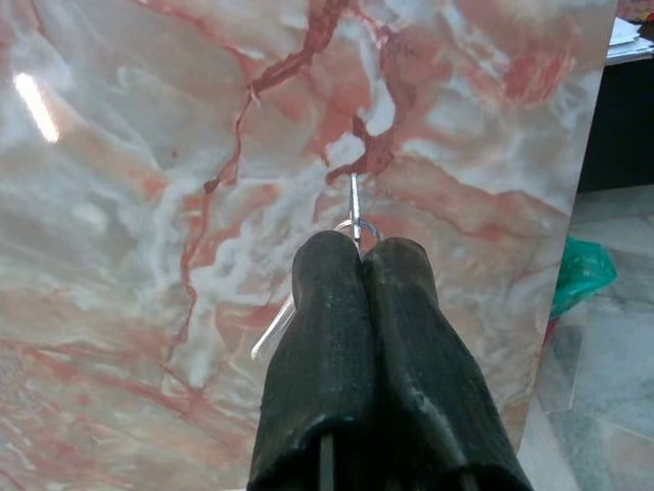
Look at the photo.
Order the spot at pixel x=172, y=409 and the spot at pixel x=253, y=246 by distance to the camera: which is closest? the spot at pixel x=253, y=246
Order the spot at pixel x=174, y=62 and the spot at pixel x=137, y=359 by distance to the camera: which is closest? the spot at pixel x=174, y=62
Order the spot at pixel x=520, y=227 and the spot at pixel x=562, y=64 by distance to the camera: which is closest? the spot at pixel x=562, y=64
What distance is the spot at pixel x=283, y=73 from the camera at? 26.1 centimetres
